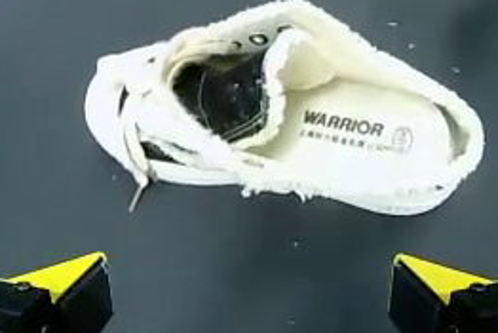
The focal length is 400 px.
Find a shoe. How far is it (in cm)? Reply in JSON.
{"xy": [272, 99], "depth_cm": 17.4}
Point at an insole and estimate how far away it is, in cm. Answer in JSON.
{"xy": [348, 128], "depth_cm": 24.7}
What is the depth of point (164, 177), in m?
0.277
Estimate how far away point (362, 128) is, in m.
0.244
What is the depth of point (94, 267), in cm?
9.5
